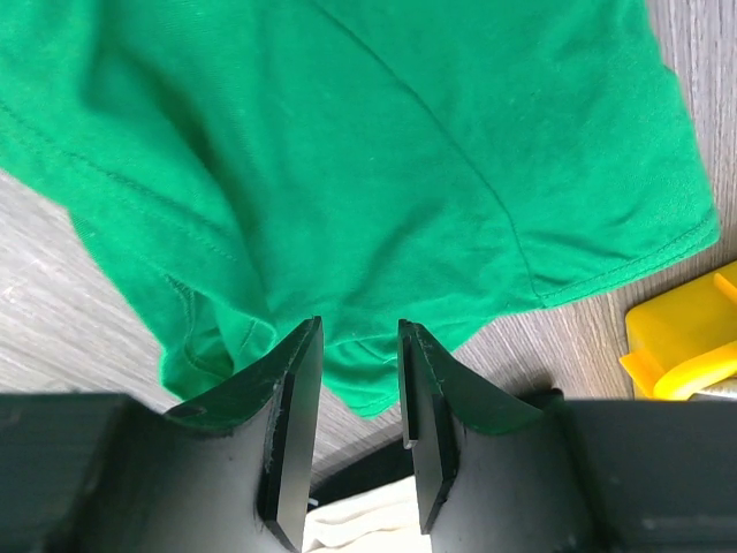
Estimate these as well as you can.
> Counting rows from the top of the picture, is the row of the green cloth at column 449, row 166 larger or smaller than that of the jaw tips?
smaller
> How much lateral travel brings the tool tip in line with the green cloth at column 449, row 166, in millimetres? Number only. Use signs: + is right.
30
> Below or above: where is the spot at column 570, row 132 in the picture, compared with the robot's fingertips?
above
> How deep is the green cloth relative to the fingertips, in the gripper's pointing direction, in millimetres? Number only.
49
